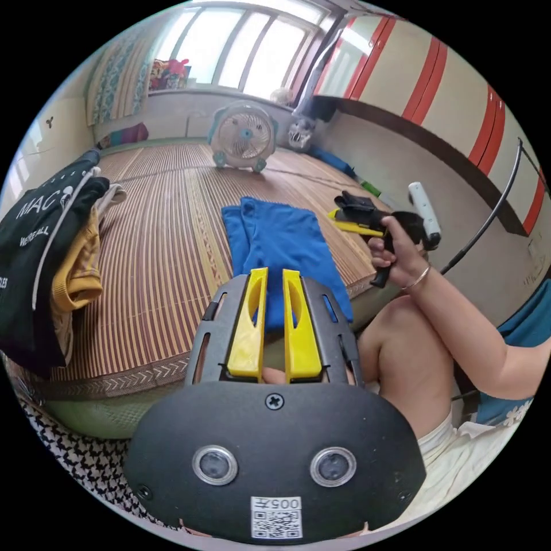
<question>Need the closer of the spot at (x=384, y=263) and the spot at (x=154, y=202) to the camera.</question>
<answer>spot at (x=384, y=263)</answer>
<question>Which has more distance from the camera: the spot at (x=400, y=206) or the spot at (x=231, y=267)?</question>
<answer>spot at (x=400, y=206)</answer>
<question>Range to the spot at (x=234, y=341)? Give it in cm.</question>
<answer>7.3</answer>
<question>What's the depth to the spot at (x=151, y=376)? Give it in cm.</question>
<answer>16.8</answer>
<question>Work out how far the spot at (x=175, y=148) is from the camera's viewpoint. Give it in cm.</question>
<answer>76.3</answer>
